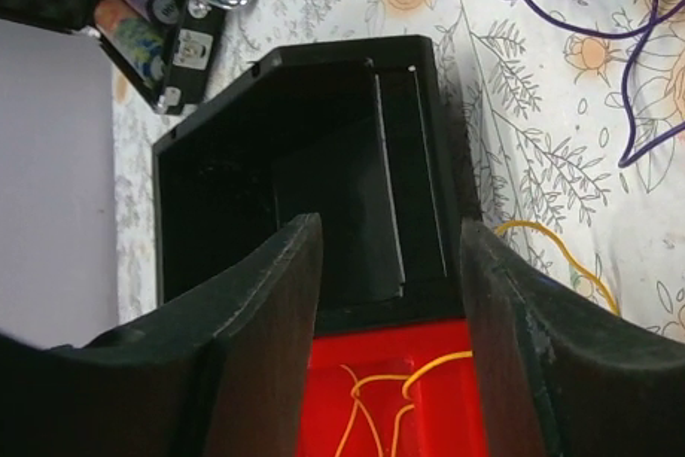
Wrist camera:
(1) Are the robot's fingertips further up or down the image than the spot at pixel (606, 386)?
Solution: The robot's fingertips are further up in the image.
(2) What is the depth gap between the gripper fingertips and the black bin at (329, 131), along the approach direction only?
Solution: Still 14.2 centimeters.
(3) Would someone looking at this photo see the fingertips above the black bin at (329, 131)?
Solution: No.
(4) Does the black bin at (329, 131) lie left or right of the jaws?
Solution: That's left.
